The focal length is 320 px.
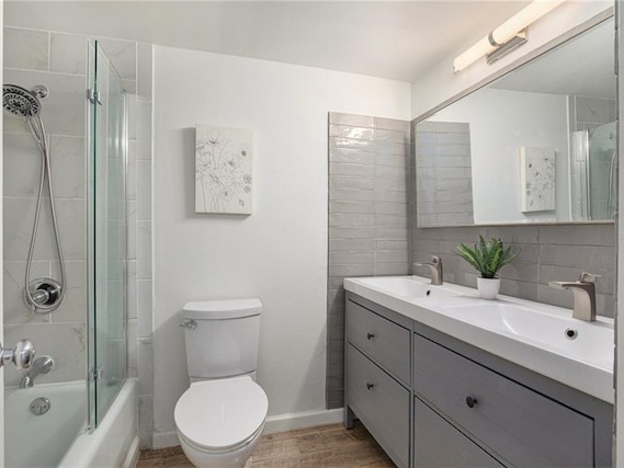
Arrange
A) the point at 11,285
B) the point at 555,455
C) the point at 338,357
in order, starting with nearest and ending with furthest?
the point at 555,455
the point at 11,285
the point at 338,357

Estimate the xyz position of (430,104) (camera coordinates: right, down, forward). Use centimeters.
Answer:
(75, -83, 209)

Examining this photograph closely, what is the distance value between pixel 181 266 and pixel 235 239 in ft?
1.11

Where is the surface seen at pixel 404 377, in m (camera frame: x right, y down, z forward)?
(0.40, 0.63, 1.43)

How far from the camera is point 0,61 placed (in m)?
0.57

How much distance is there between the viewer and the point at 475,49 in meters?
1.65

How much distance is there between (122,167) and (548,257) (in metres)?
2.07

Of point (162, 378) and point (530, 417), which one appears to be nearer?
point (530, 417)

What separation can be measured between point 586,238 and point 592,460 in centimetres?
82

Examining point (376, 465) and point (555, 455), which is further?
point (376, 465)

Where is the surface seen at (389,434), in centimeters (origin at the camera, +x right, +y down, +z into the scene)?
(36, 94, 153)

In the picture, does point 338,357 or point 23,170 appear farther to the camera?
point 338,357

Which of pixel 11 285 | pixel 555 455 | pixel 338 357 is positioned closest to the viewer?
pixel 555 455

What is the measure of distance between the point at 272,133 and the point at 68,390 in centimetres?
174

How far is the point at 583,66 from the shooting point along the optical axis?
124cm

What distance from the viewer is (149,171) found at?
1.77 m

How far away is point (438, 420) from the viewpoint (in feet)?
3.99

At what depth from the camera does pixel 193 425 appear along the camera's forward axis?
1.24 metres

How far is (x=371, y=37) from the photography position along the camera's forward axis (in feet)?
5.66

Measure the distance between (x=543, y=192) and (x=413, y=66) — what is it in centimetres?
113

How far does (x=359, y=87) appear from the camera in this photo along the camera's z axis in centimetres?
215

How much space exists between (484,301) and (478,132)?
88 centimetres

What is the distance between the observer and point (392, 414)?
152 centimetres
